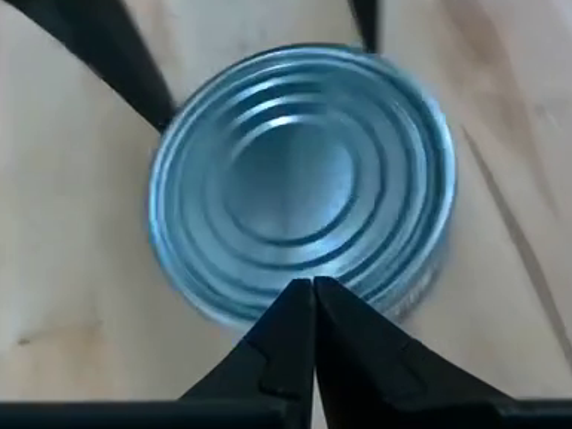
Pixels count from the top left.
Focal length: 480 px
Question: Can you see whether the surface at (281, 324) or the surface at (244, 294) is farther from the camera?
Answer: The surface at (244, 294), I'd say.

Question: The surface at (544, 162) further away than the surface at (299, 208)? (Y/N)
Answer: Y.

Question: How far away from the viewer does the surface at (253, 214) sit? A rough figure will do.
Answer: The camera is 12 cm from the surface at (253, 214).

